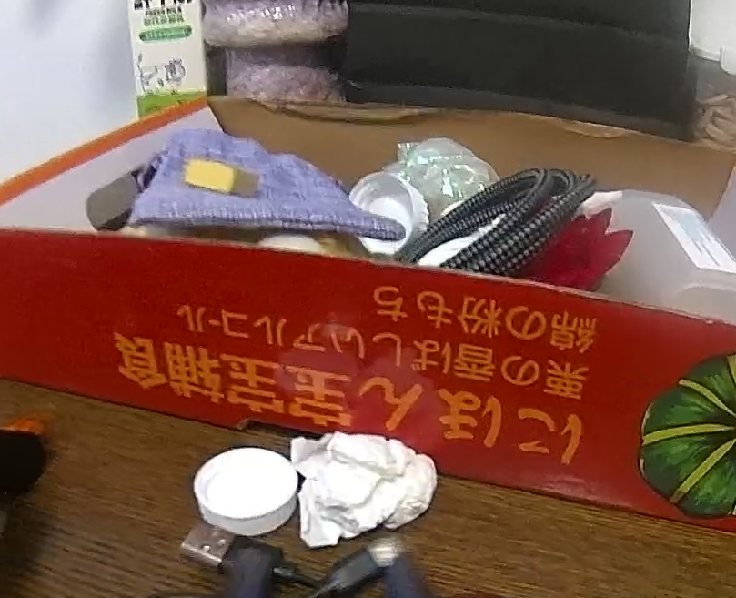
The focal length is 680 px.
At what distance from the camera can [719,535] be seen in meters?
0.182

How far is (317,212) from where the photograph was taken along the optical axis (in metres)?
0.245

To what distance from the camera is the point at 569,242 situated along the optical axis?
0.218 meters

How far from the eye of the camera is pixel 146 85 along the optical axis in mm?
607

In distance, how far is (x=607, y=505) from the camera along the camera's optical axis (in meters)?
0.193

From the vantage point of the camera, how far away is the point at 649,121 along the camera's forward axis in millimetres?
455

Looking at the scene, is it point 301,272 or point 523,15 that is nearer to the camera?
point 301,272

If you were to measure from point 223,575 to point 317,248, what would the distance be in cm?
11.9

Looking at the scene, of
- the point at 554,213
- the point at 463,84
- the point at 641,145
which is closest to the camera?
the point at 554,213

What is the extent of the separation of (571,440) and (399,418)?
52mm

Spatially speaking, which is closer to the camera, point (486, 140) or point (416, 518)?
point (416, 518)

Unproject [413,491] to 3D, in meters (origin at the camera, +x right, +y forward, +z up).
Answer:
(0.013, 0.186, -0.054)

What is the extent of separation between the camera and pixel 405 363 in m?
0.191

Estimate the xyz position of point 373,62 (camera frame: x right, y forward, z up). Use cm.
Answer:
(0.6, 51.5, 18.9)

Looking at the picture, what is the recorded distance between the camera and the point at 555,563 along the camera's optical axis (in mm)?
175

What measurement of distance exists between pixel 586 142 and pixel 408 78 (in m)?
0.192

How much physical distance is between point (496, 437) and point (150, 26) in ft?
1.788

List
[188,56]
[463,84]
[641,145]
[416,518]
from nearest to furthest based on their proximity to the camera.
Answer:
[416,518] → [641,145] → [463,84] → [188,56]

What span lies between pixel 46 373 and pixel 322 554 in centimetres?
14.0

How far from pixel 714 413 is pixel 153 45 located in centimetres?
58.2

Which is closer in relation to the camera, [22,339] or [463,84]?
[22,339]

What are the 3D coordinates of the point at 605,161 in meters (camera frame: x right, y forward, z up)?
(0.134, 0.364, 0.081)

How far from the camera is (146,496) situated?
0.647 feet
